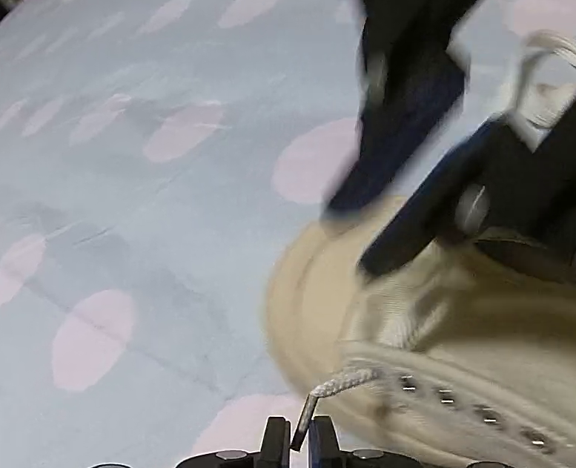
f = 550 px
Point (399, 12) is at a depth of 12.5 centimeters.
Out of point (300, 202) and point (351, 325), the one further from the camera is point (300, 202).
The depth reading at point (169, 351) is 28.9 centimeters.
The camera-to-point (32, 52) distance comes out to 87.9 centimeters.
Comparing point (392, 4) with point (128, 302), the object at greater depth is point (128, 302).
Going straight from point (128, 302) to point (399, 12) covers 25.7 centimeters.
